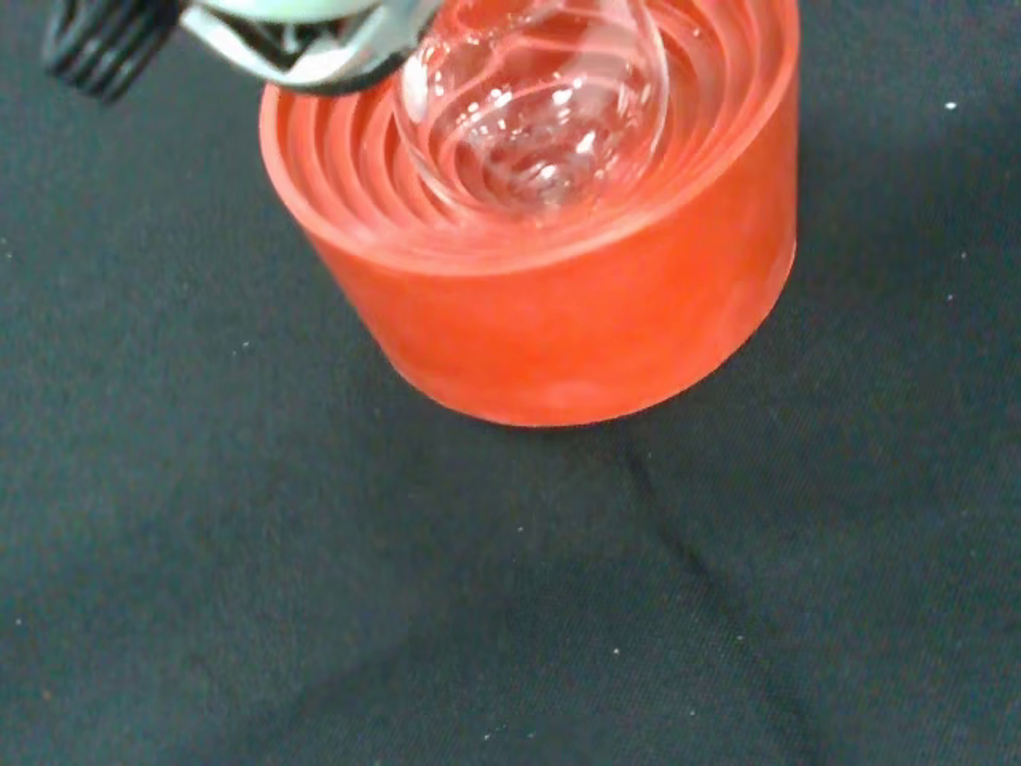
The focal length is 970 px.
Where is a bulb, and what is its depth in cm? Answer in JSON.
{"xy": [530, 102], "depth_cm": 16.8}
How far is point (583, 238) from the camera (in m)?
0.147
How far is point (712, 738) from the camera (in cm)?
15.8
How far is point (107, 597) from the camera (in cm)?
19.3
